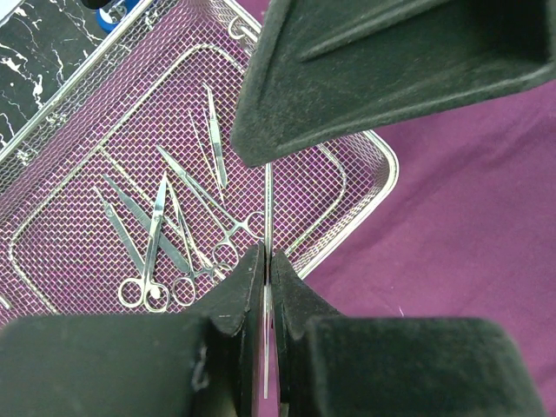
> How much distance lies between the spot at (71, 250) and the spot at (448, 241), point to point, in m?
About 0.369 m.
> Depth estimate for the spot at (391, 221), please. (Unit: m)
About 0.320 m.
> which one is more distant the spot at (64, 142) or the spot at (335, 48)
The spot at (64, 142).
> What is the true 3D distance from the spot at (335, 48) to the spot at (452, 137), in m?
About 0.279 m.
